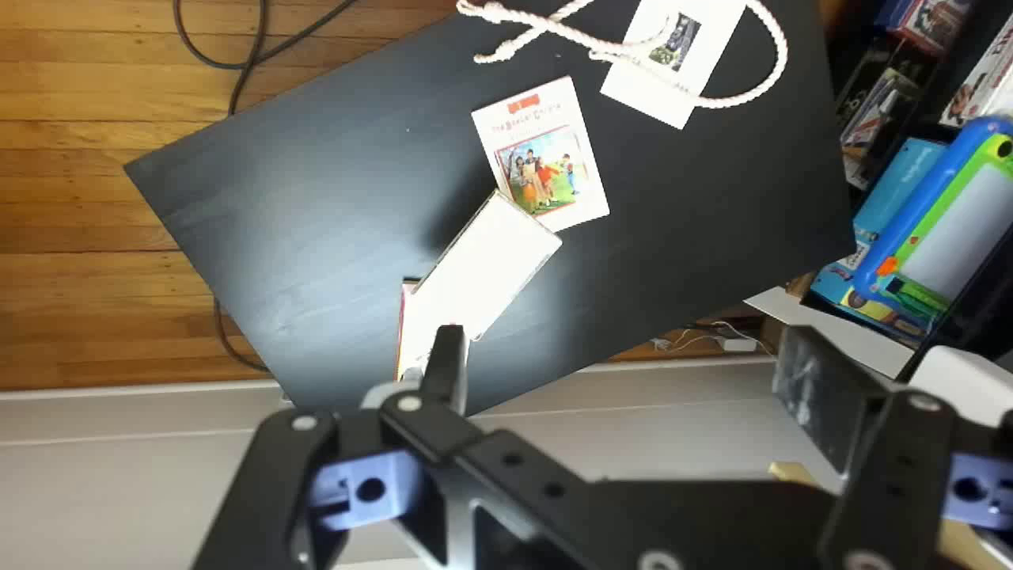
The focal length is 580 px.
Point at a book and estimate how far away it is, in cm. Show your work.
Pixel: (533, 131)
Opposite edges: (520, 93), (565, 227)
Span in pixels = √((565 - 520)² + (227 - 93)²) = 141 px
Physical span ≈ 19.1 cm
Depth = focal length · physical span / span in pixels = 580 · 19.1 / 141 = 78.6 cm
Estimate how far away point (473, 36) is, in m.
0.71
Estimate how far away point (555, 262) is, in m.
0.85
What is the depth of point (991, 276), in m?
0.98
